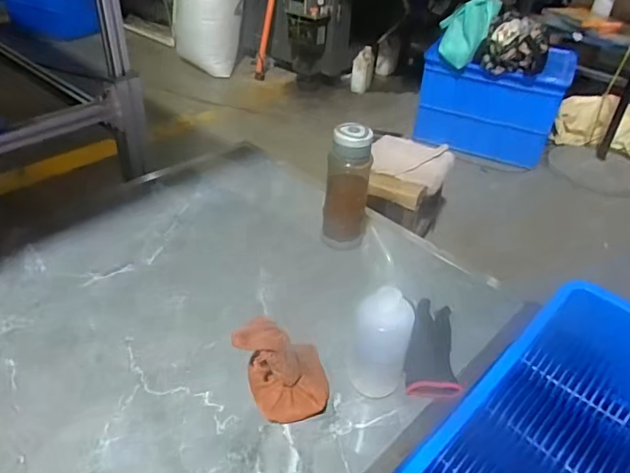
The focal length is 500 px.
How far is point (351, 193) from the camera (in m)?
0.85
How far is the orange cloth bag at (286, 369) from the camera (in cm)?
63.1
